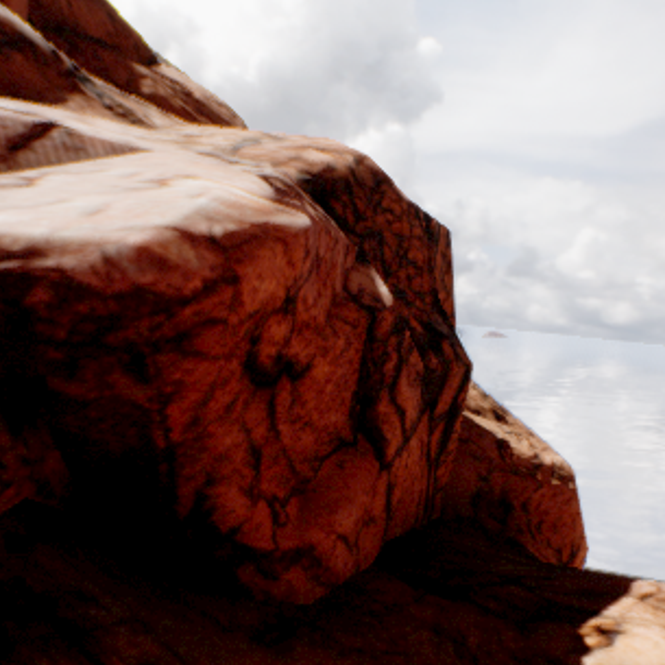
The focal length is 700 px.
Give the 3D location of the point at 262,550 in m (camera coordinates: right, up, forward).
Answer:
(-0.97, -3.06, 9.44)

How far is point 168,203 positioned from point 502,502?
47.5ft

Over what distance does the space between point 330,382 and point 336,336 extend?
2.43 ft

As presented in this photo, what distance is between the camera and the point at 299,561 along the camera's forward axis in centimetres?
992

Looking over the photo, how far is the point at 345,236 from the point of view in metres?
13.7

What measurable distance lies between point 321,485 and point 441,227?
9743 mm

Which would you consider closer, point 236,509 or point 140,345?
point 140,345

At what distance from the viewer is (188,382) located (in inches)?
333

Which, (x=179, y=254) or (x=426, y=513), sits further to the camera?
(x=426, y=513)

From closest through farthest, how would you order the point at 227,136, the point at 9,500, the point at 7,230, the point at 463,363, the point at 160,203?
1. the point at 9,500
2. the point at 7,230
3. the point at 160,203
4. the point at 463,363
5. the point at 227,136

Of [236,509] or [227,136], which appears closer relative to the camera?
[236,509]

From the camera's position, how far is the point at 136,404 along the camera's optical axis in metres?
8.15

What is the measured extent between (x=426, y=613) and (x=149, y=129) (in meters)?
11.9

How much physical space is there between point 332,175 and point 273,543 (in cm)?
846

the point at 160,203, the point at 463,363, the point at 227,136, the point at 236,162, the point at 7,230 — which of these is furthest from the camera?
the point at 227,136

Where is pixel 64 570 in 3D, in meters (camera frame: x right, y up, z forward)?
(-3.26, -2.90, 8.19)

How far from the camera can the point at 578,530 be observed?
21.5 m

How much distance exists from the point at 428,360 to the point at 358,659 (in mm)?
6679

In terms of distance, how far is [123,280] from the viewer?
25.6ft

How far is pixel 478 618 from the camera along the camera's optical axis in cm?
1051

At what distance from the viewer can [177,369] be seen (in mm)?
8296

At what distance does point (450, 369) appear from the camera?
1471 centimetres

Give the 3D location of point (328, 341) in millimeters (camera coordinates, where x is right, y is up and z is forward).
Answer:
(-62, -180, 11070)
